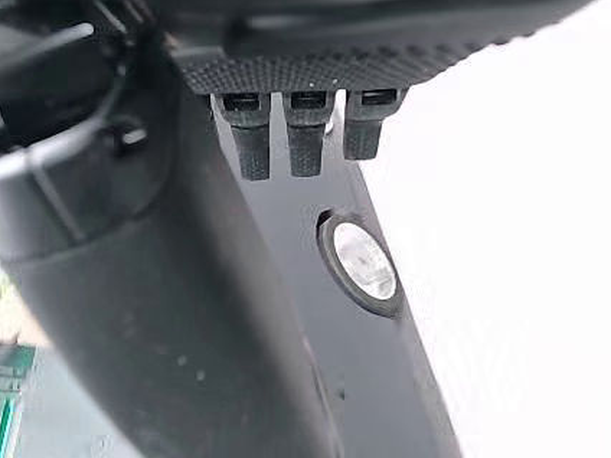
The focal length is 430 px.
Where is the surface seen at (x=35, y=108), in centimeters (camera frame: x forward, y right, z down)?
(5.2, -3.5, -1.6)

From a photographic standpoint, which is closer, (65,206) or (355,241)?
(65,206)

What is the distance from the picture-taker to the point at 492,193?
73.2 cm

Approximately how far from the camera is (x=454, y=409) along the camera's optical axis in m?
0.675

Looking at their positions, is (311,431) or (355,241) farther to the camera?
(355,241)

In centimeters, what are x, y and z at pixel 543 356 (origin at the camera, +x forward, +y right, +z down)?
(61.4, 30.4, 16.5)

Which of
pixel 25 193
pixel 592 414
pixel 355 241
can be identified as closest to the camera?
pixel 25 193

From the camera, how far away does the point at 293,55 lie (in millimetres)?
66

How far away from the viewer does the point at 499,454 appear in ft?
2.027

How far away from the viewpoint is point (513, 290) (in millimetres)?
665

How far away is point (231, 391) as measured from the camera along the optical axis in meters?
0.077

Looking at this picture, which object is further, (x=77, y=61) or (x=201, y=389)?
(x=201, y=389)

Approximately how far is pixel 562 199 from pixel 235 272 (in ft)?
2.257

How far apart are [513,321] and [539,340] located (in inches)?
1.55

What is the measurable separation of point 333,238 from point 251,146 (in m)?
0.663

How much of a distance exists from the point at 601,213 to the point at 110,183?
691 mm

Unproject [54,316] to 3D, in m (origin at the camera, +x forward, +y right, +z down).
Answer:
(0.060, -0.037, 0.013)

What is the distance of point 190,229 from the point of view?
2.50 inches

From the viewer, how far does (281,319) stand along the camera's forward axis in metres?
0.084

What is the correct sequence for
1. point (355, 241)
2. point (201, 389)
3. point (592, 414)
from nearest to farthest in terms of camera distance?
1. point (201, 389)
2. point (592, 414)
3. point (355, 241)

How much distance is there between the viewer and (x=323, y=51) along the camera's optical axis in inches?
2.58

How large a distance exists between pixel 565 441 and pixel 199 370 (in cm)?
63.7

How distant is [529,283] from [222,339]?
66.6cm
